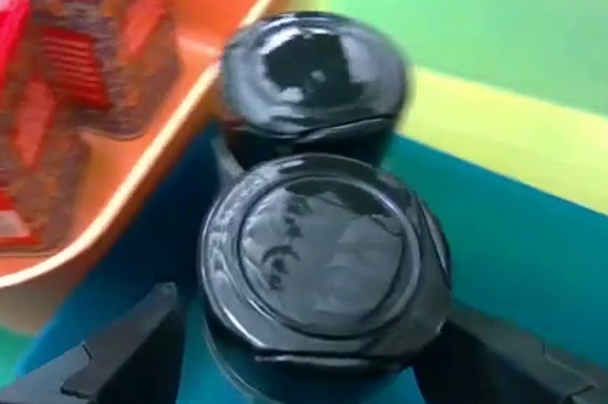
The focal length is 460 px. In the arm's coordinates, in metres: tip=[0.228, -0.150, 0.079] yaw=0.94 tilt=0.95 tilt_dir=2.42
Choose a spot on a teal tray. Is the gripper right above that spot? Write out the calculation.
Teal tray: at (588, 272)
Going straight down, the gripper lands at: (293, 307)
Offset right in the picture ~ 0.100 m
Offset up in the picture ~ 0.024 m
Picture right, in the arm's axes = (cos(yaw), sin(yaw)) = (cos(0.94), sin(0.94)) = (0.590, 0.808)
Picture up, in the arm's axes = (-sin(yaw), cos(yaw)) = (-0.808, 0.590)
Move = offset right * picture right + offset up * picture up = 0.100 * (0.590, 0.808) + 0.024 * (-0.808, 0.590) = (0.040, 0.095) m
New position = tip + move = (0.228, -0.150) + (0.040, 0.095) = (0.268, -0.055) m
Length of the move = sqrt(0.040**2 + 0.095**2) = 0.103 m
Lined up (within 0.02 m)? 0.103 >= 0.02, so no
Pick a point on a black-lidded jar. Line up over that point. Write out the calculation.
Black-lidded jar: at (321, 272)
Going straight down, the gripper lands at: (293, 307)
Offset right in the picture ~ -0.002 m
Offset up in the picture ~ -0.010 m (measured in the arm's xy plane; from this camera angle, the point appears above the landing spot)
Picture right, in the arm's axes = (cos(yaw), sin(yaw)) = (cos(0.94), sin(0.94)) = (0.590, 0.808)
Picture up, in the arm's axes = (-sin(yaw), cos(yaw)) = (-0.808, 0.590)
Move = offset right * picture right + offset up * picture up = -0.002 * (0.590, 0.808) + (-0.010) * (-0.808, 0.590) = (0.007, -0.008) m
New position = tip + move = (0.228, -0.150) + (0.007, -0.008) = (0.235, -0.158) m
Length of the move = sqrt(0.007**2 + (-0.008)**2) = 0.011 m
Lined up before moving (within 0.02 m)? 0.011 < 0.02, so yes
